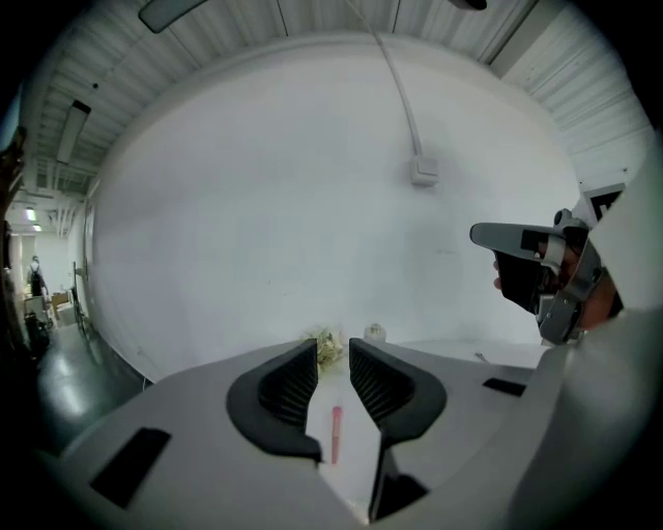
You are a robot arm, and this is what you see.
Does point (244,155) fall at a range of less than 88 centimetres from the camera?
yes

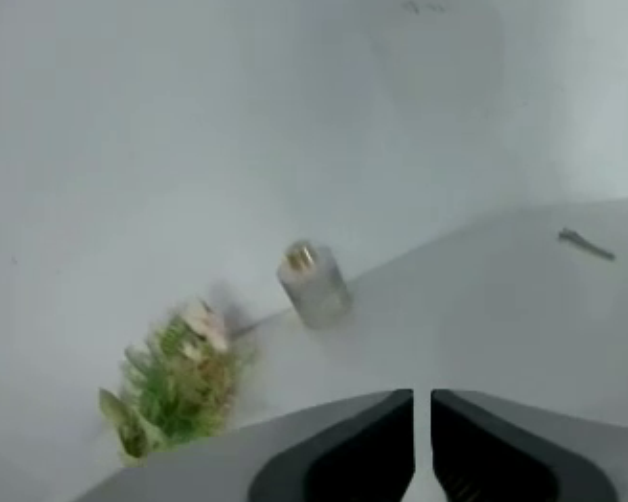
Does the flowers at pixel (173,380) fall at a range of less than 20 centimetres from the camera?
no

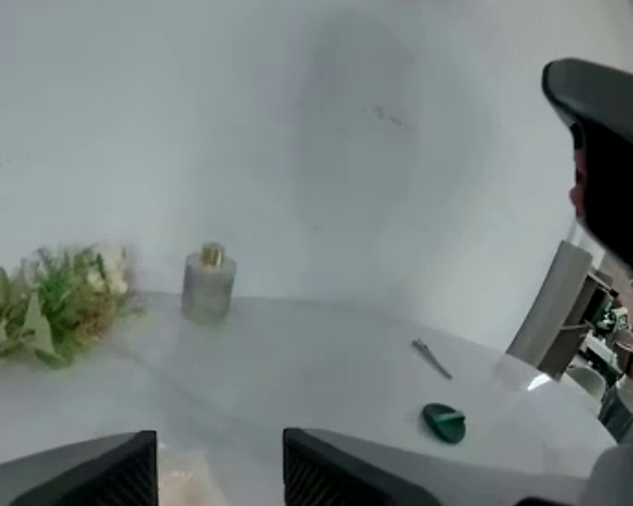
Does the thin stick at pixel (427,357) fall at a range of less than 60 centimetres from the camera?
yes

